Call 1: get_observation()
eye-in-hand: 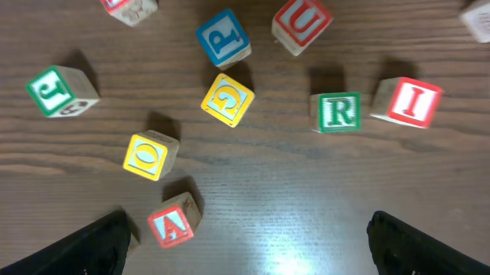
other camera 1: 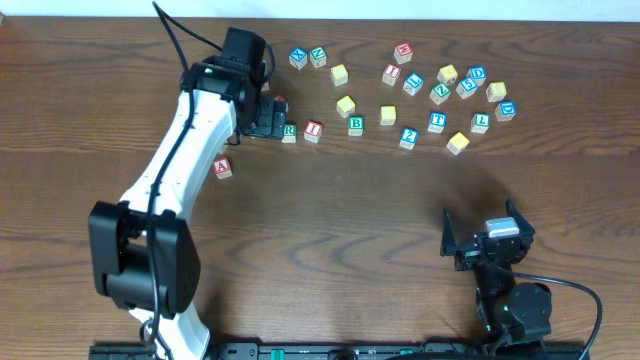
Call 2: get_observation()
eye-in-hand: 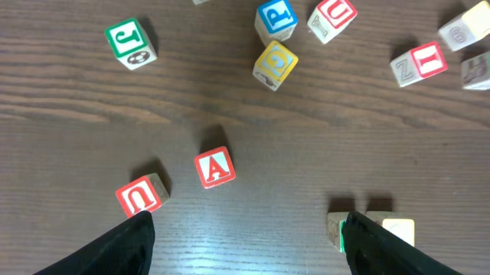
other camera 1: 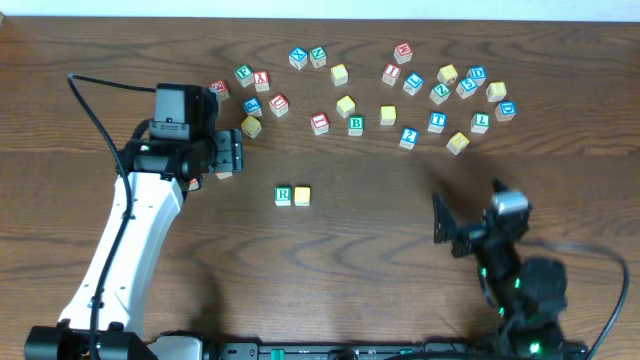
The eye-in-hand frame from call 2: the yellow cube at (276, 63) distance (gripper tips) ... 17cm
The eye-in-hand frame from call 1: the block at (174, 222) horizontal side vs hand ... Left
